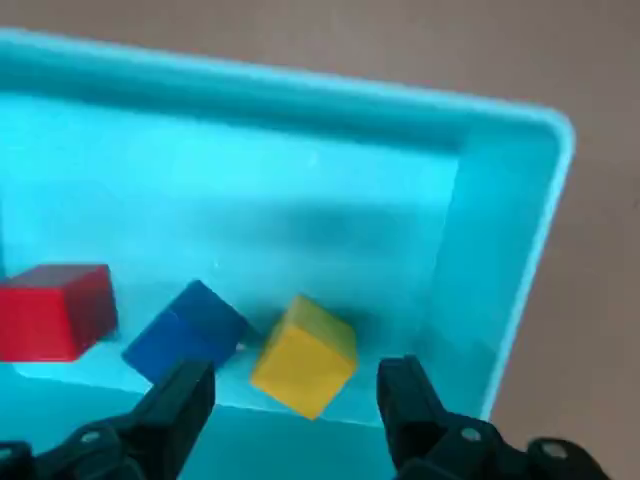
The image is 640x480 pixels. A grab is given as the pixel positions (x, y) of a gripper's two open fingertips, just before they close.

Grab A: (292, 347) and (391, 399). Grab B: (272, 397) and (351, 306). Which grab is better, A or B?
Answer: B

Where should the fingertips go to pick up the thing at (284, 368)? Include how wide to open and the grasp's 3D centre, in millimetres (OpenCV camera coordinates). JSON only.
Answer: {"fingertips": [[251, 324], [350, 383]], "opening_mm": 77, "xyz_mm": [-14, 73, 256]}

